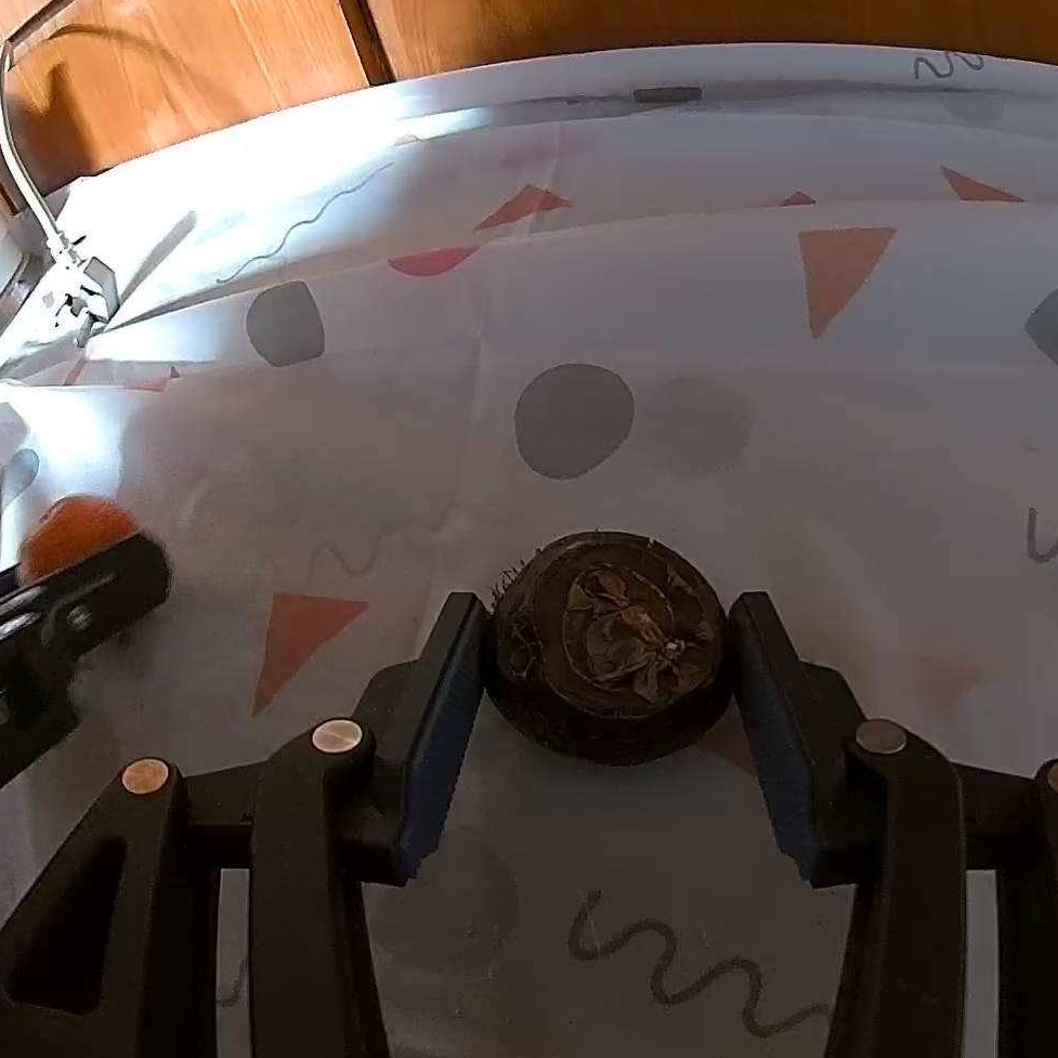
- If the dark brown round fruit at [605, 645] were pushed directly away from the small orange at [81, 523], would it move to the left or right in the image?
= right
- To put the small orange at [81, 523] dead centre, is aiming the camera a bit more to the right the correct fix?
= no
